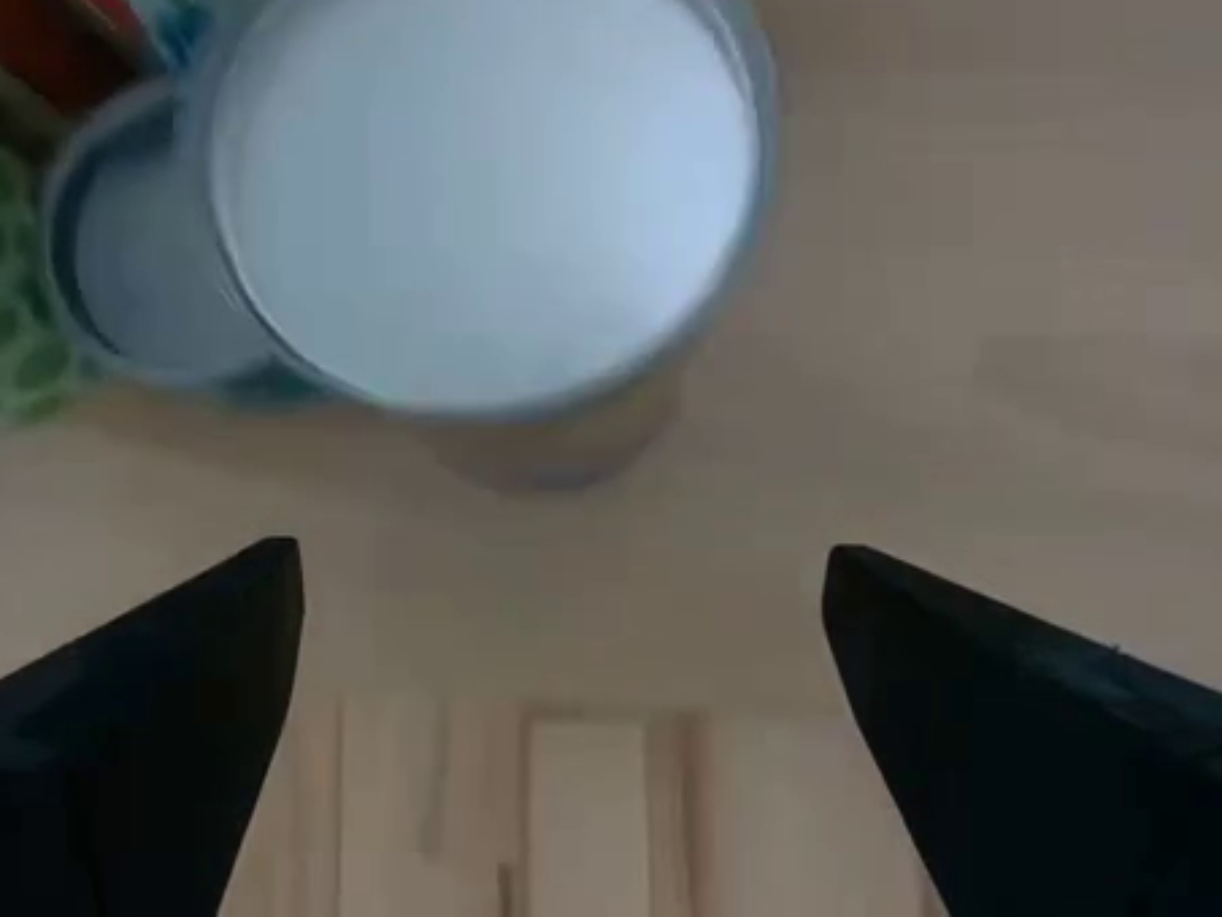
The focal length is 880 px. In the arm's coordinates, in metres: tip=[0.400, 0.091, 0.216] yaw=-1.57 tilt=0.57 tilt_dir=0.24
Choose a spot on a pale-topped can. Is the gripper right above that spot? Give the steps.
Pale-topped can: at (487, 174)
Spot straight below the gripper: (609, 604)
Error right in the image ≈ -0.008 m
Error up in the image ≈ 0.044 m
Image right, in the arm's axes = (cos(yaw), sin(yaw)) = (cos(-1.57), sin(-1.57)) = (0.001, -1.000)
Image up, in the arm's axes = (-sin(yaw), cos(yaw)) = (1.000, 0.001)
Move = error right × image right + error up × image up = -0.008 × (0.001, -1.000) + 0.044 × (1.000, 0.001) = (0.044, 0.008) m
New position = tip + move = (0.400, 0.091) + (0.044, 0.008) = (0.444, 0.099) m
Distance to move = √(0.044² + 0.008²) = 0.045 m
Lined up (within 0.02 m)? 0.045 ≥ 0.02, so no
